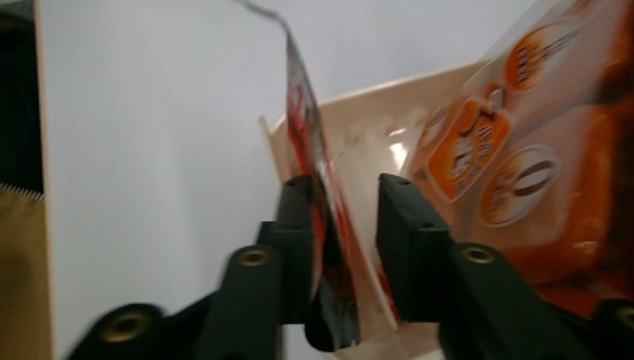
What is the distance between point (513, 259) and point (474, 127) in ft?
0.273

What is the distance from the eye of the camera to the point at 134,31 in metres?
0.293

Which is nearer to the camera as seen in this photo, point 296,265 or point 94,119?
point 296,265

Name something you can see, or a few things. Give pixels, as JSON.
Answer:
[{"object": "thin red packet", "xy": [318, 226]}]

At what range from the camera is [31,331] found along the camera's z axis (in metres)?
0.253

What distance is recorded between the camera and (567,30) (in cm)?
13.8

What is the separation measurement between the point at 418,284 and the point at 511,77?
5.10 inches

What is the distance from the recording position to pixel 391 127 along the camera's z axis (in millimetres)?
252

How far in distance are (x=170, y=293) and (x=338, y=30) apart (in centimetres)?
24.6

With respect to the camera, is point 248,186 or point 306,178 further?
point 248,186

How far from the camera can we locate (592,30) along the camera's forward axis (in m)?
0.126

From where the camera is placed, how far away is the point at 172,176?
0.248 m

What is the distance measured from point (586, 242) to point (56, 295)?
283mm

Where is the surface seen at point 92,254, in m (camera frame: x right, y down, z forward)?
(-0.153, 0.051, 0.230)

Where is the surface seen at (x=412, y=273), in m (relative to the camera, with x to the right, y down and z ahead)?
(0.021, 0.021, 0.076)

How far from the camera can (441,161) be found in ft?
0.614

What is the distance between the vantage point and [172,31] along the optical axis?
0.960 ft

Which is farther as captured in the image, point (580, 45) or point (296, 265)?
point (580, 45)
